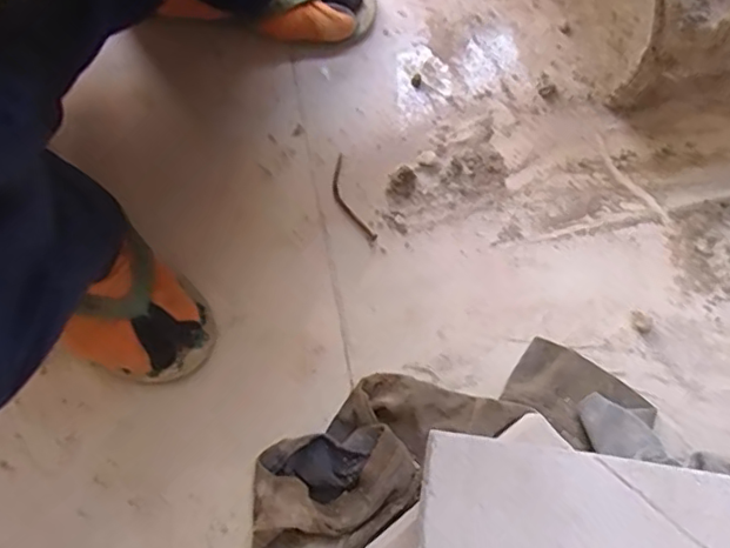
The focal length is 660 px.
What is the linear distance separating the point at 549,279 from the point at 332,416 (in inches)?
8.99

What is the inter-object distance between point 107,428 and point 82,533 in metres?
0.09

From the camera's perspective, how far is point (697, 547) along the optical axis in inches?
15.17

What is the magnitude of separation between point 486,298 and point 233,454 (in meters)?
0.26

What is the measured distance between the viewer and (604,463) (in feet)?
1.32

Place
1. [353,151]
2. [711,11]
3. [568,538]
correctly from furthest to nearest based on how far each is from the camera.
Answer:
1. [353,151]
2. [711,11]
3. [568,538]

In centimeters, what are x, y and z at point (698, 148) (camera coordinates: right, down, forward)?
(31.5, -11.8, 61.1)

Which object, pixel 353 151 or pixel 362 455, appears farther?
pixel 353 151

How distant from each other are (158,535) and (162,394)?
0.377 feet

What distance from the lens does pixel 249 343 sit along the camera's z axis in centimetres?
58.9

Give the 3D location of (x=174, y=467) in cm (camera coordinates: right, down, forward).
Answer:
(-16.1, 16.4, 56.4)

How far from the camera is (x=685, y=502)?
39.2cm

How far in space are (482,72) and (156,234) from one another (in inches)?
13.67

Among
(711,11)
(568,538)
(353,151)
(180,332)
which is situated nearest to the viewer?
(568,538)

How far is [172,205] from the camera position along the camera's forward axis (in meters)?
0.62

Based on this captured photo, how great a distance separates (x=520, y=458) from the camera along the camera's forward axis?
404mm

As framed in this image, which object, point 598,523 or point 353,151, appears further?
point 353,151

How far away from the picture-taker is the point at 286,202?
619mm

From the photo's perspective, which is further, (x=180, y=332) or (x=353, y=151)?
(x=353, y=151)

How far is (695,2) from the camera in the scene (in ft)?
1.61

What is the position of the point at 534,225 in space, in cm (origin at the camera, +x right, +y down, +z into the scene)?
(15.6, -4.5, 60.3)

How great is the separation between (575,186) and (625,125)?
0.263ft

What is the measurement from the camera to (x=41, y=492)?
0.56 meters
